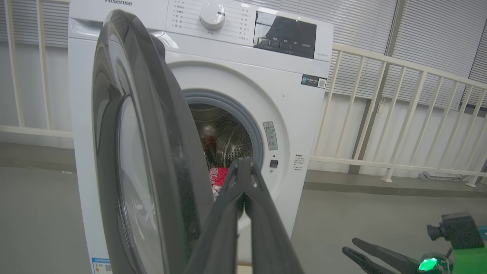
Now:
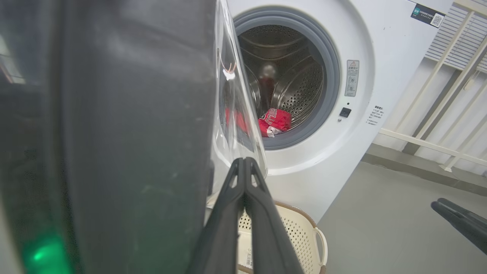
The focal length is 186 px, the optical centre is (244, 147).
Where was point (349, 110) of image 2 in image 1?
[276, 161]
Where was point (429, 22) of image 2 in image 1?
[316, 85]
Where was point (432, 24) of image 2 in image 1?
[319, 86]
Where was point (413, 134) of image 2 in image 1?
[351, 157]
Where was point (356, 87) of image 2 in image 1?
[276, 142]
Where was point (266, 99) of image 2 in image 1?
[212, 153]
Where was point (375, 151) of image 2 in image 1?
[325, 178]
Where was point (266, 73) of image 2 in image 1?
[207, 132]
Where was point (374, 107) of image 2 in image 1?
[295, 156]
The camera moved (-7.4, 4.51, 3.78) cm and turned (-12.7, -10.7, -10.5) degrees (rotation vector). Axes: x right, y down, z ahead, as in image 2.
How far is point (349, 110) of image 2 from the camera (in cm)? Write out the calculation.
Match in image 1: (276, 161)
Lens distortion: small
Without the rotation = (276, 161) rotated by (12.7, 10.7, 10.5) degrees = (314, 129)
Parallax in x = 314 − 349 = -35 px
Pixels from centre = 314 − 244 = 70 px
Depth = (focal length × move right − pixels from centre × move ahead) ÷ parallax = (186 × (-7.4) − 70 × 3.78) ÷ (-35) = (-1376.4 − 264.6) ÷ (-35) = -1641 ÷ (-35) = 46.9 cm
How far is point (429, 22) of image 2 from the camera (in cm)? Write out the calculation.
Match in image 1: (316, 85)
Lens distortion: too large to triangulate
Estimated depth ≈ 34.3 cm
